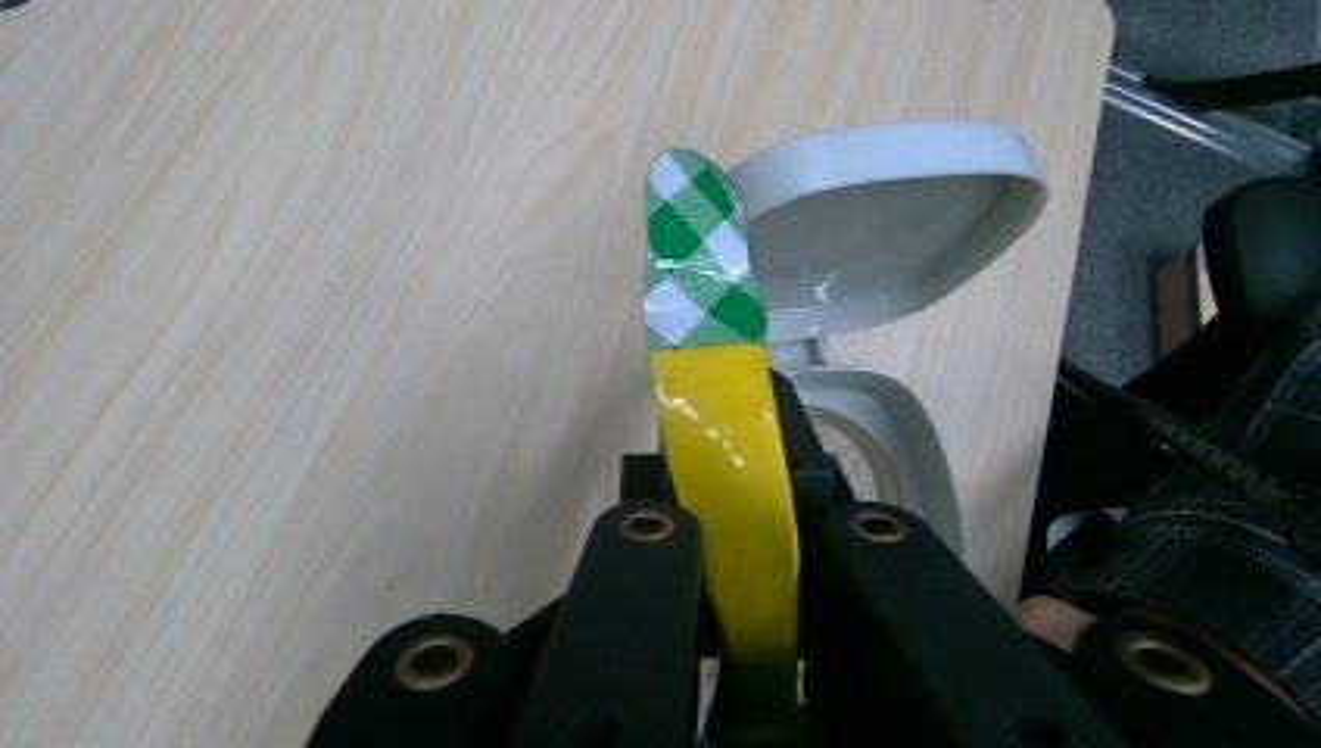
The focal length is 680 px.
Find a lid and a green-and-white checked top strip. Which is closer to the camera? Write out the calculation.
Lid: at (886, 207), depth ≈ 14.4 cm
Green-and-white checked top strip: at (702, 303), depth ≈ 9.1 cm
Comparison: 9.1 < 14.4
Answer: green-and-white checked top strip
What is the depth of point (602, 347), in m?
0.290
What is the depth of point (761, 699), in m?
0.077
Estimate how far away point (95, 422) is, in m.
0.255
